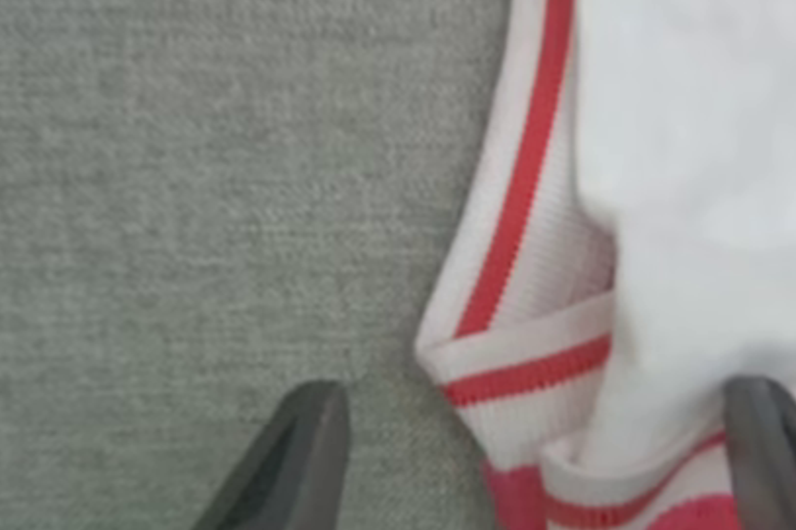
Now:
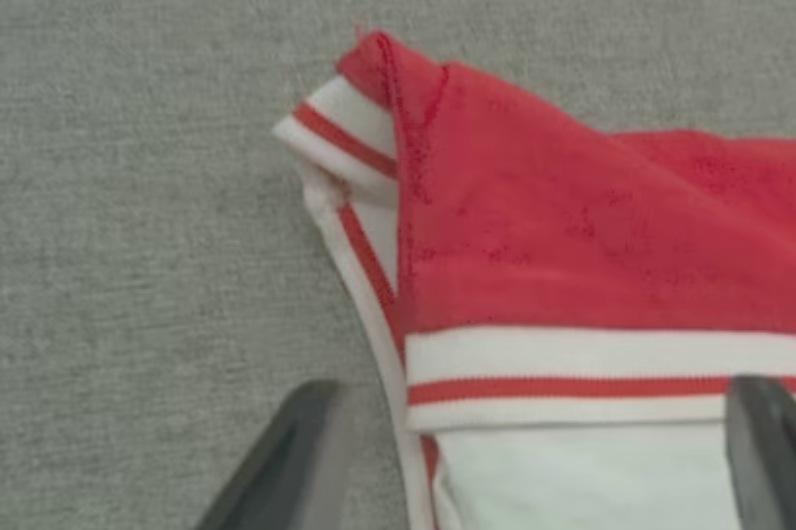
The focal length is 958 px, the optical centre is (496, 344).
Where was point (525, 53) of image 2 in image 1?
out of view
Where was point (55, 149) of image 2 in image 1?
out of view
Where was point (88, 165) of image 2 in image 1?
out of view
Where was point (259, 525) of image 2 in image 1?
on the gripper
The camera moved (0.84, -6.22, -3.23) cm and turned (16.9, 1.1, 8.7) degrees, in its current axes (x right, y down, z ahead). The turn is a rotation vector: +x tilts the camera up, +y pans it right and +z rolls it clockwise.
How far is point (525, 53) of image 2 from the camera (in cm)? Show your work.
Match in image 1: out of view, so can't triangulate
Estimated depth ≈ 21.4 cm
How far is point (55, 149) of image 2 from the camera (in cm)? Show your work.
Match in image 1: out of view, so can't triangulate
Estimated depth ≈ 18.4 cm
